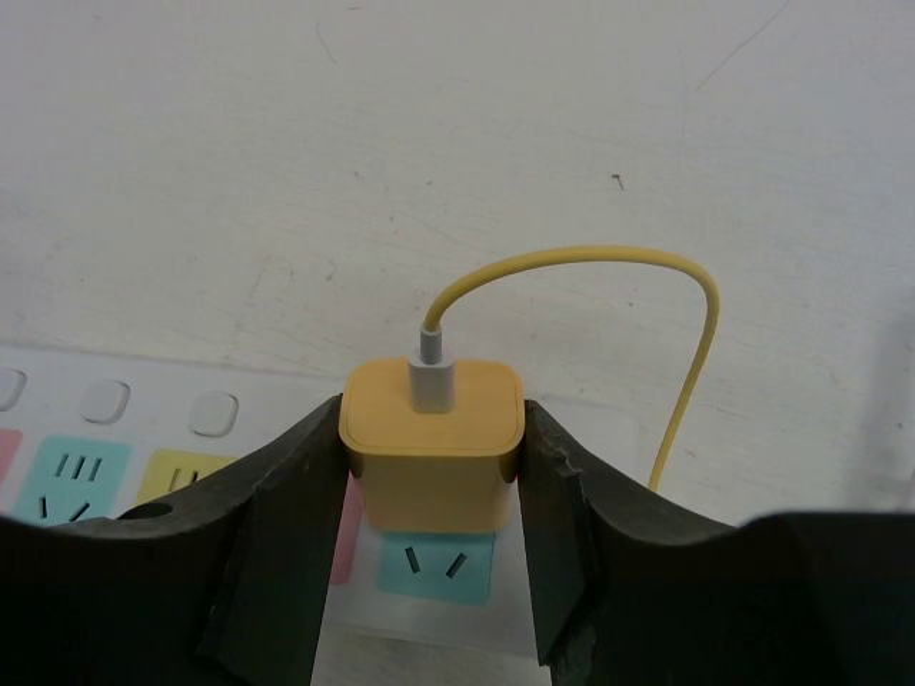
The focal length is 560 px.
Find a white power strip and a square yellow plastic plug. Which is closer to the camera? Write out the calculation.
White power strip: pixel (135, 413), depth ≈ 19.6 cm
Square yellow plastic plug: pixel (433, 472), depth ≈ 12.6 cm
Comparison: 12.6 < 19.6
Answer: square yellow plastic plug
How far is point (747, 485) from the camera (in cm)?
20.0
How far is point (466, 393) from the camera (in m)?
0.131
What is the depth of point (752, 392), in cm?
21.5
